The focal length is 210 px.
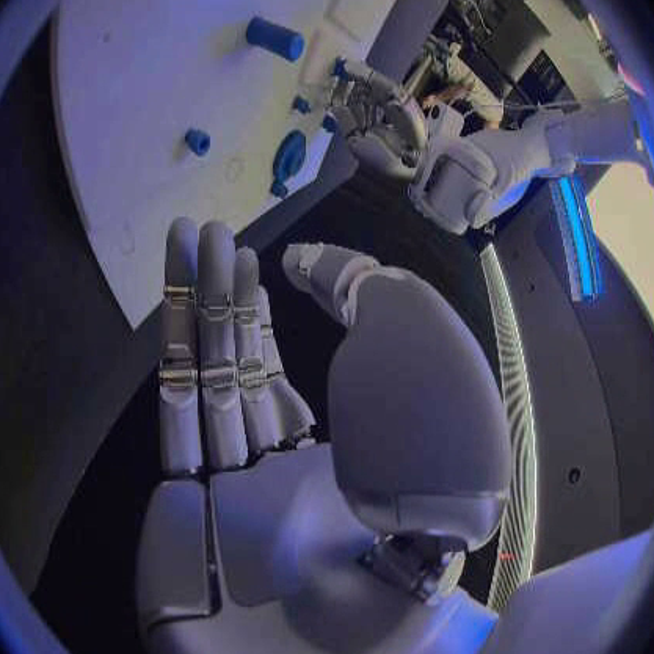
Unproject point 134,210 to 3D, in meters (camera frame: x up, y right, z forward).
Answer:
(0.061, -0.126, 0.095)

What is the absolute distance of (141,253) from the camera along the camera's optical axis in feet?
0.406

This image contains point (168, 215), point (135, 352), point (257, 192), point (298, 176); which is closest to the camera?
point (168, 215)

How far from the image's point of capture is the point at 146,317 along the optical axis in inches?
6.87

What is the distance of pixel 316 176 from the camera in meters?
0.408

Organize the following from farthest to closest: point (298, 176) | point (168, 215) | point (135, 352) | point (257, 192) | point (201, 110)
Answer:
point (298, 176)
point (257, 192)
point (135, 352)
point (168, 215)
point (201, 110)

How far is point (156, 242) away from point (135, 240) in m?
0.022

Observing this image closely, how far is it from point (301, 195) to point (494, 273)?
2645 mm

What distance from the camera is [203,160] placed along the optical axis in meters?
0.128

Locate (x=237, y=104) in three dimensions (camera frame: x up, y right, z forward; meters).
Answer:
(0.137, -0.067, 0.119)

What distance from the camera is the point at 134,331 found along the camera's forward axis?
16.4cm

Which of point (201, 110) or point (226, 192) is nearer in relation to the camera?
point (201, 110)

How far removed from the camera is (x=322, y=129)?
285 mm

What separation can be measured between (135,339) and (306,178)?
350 millimetres

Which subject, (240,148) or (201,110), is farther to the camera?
(240,148)

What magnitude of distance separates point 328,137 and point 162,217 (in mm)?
314

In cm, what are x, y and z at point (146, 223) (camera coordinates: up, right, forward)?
(6.0, -13.0, 11.3)

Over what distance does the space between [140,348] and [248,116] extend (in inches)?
8.94

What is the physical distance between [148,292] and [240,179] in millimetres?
132

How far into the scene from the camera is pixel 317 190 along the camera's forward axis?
0.484 meters

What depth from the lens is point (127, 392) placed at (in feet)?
0.626

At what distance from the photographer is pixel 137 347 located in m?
0.178

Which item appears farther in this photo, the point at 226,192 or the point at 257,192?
the point at 257,192
